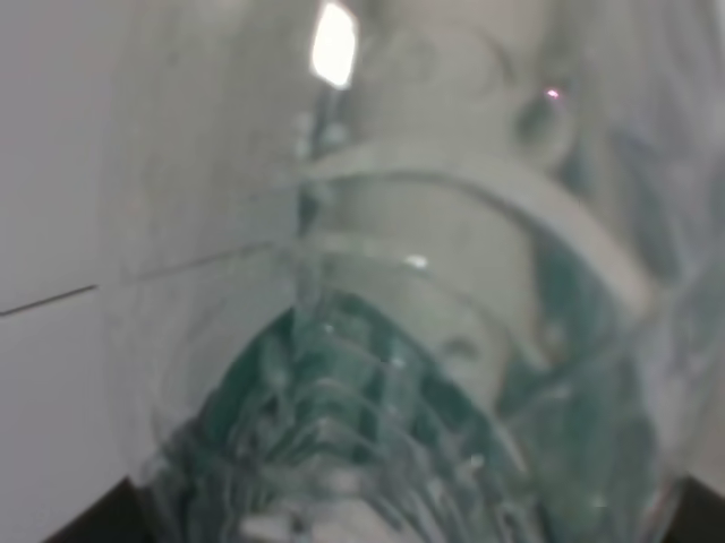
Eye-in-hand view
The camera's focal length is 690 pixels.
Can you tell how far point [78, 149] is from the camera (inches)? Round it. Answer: approximately 13 in
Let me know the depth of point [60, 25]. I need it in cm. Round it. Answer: approximately 33 cm
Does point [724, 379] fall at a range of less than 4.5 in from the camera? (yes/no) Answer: no
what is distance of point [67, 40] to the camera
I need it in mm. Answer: approximately 329 mm
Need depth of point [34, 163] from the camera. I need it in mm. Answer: approximately 332 mm
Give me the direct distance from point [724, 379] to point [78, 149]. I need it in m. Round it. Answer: approximately 0.30 m
